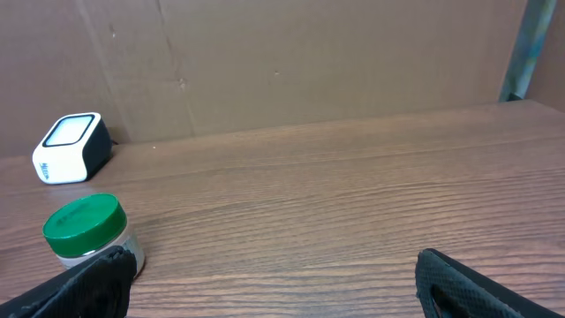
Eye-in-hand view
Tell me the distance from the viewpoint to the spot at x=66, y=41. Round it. 0.53 meters
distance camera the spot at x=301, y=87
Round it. 0.59 meters
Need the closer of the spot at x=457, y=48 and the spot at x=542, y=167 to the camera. the spot at x=542, y=167
